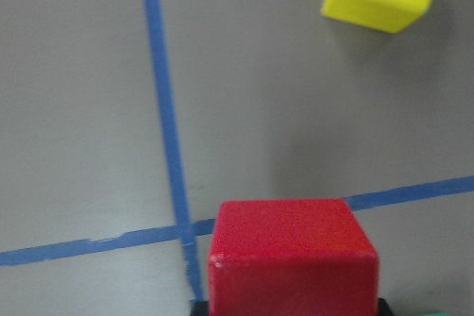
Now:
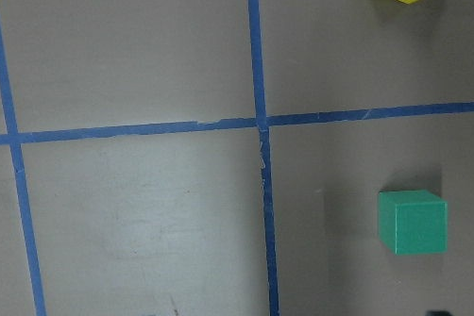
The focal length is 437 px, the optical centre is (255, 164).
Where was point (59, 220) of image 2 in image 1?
out of view
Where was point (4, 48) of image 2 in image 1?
out of view
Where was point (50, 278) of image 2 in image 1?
out of view
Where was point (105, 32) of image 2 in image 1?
out of view
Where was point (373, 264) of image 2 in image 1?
out of view
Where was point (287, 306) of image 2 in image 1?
out of view
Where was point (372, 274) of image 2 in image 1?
out of view
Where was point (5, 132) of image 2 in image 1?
out of view
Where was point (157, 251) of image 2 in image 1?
out of view
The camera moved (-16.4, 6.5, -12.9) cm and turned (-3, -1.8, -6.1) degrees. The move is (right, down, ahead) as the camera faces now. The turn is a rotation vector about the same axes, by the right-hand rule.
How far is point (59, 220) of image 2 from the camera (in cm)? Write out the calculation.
Match in image 1: out of view, so can't triangulate
Estimated depth ≈ 43.5 cm
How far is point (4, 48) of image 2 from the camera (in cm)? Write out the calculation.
Match in image 1: out of view, so can't triangulate
Estimated depth ≈ 40.4 cm
